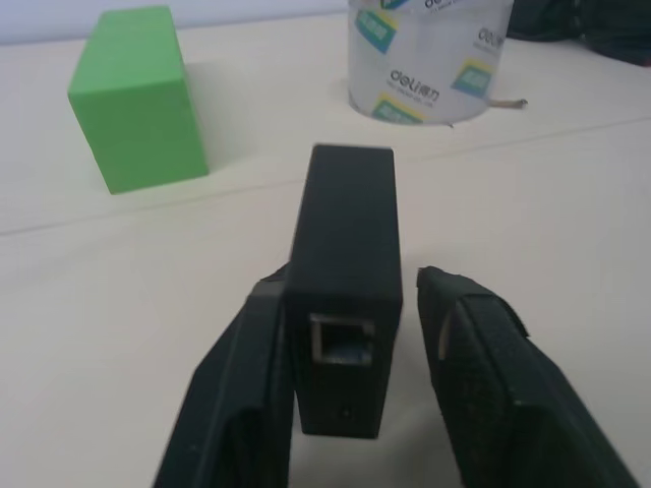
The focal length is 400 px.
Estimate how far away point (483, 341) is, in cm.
6.6
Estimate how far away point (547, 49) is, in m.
0.34
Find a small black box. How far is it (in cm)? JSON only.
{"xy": [344, 282], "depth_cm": 6.8}
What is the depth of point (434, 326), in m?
0.08
